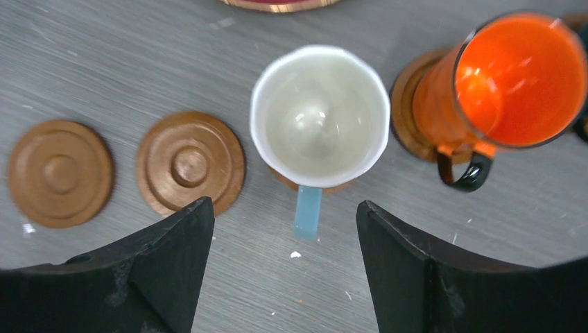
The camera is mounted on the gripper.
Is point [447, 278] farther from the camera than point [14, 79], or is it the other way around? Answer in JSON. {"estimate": "point [14, 79]"}
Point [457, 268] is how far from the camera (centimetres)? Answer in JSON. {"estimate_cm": 6.4}
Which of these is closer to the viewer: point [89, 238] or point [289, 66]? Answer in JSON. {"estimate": "point [289, 66]"}
